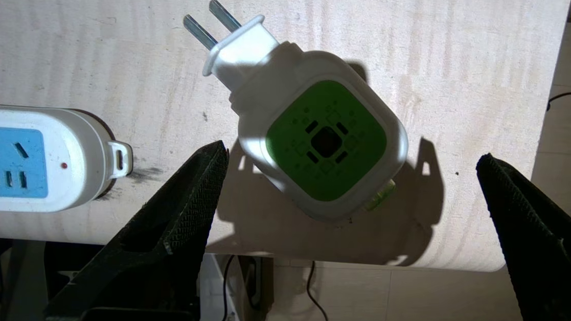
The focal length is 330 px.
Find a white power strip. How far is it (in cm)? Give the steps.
Pixel: (45, 160)
Edges: (65, 108), (65, 209)
Apparent span = 209 - 108 = 101 px
Real span ≈ 5.4 cm
Depth = focal length × real span / apparent span = 330 × 5.4 / 101 = 17.6 cm
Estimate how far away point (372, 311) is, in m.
1.17
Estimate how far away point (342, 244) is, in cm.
22.4
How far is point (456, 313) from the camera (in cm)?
118.7
